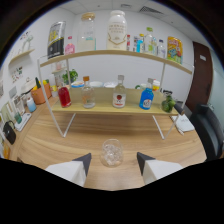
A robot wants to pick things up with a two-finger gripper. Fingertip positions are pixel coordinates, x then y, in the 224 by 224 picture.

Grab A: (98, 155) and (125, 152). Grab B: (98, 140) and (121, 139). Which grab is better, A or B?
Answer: A

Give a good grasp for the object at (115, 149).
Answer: [[98, 152], [126, 153]]

